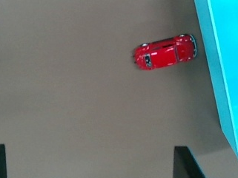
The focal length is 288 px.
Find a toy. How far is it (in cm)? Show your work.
Position in the image: (164, 53)
Opposite edges: (134, 60), (196, 45)
Span in pixels = sqrt((196 - 134)**2 + (60 - 45)**2) = 64 px
True span ~ 11.2 cm
Depth = focal length * true span / span in pixels = 288 * 11.2 / 64 = 50.4 cm
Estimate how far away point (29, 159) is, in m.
0.575
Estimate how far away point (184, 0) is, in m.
0.499
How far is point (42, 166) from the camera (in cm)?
58.1
